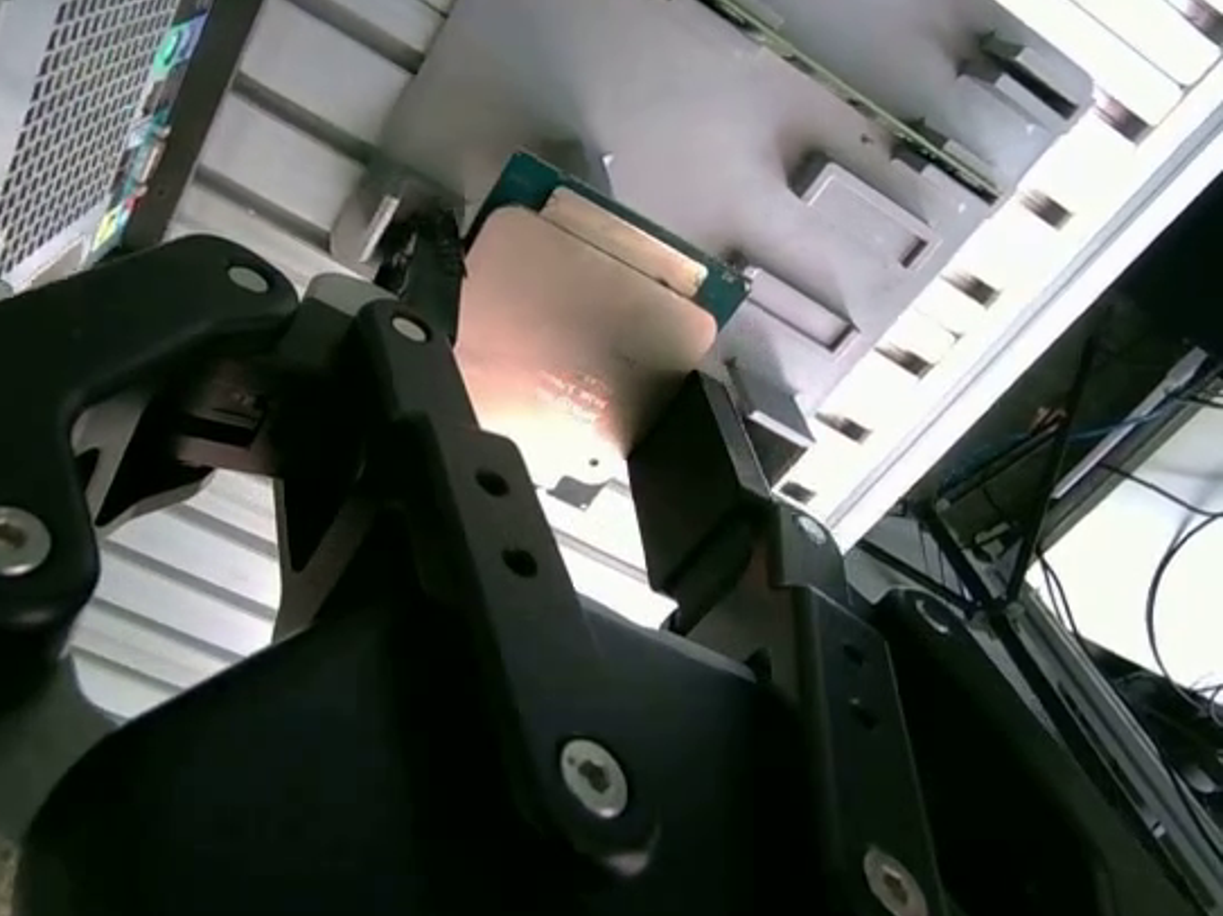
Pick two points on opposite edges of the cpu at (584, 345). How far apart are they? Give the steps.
Physical size ~ 4.2 cm
Opposite edges: (463, 273), (668, 395)
Size in pixels = sqrt((668 - 463)**2 + (395 - 273)**2) = 239 px
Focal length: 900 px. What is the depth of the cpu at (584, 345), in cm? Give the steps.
Depth = focal length * physical size / size in pixels = 900 * 4.2 / 239 = 15.8 cm
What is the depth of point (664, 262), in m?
0.146
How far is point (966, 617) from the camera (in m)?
1.117
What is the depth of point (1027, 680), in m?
1.079
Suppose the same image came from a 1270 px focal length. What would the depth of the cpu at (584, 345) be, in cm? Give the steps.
Depth = focal length * physical size / size in pixels = 1270 * 4.2 / 239 = 22.3 cm
